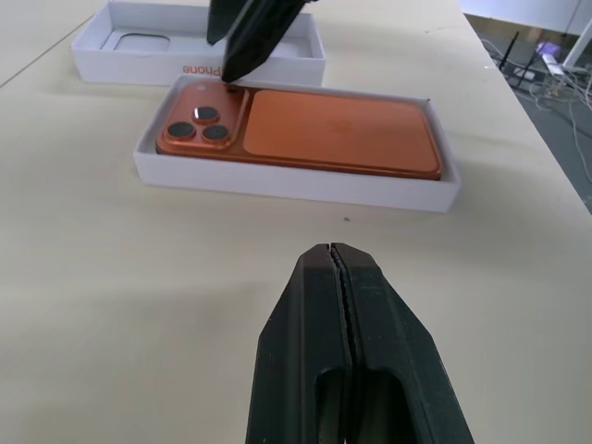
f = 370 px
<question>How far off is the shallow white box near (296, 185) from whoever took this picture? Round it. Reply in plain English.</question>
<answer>7 inches, roughly.</answer>
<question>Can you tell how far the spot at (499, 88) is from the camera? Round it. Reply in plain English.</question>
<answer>12 inches or so.</answer>
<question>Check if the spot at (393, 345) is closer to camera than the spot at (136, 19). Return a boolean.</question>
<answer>True</answer>
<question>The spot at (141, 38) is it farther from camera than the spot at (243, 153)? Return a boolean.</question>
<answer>True</answer>
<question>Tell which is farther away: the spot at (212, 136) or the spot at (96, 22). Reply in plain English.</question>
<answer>That would be the spot at (96, 22).</answer>
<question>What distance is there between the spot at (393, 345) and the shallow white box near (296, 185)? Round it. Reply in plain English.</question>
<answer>Somewhere around 5 inches.</answer>
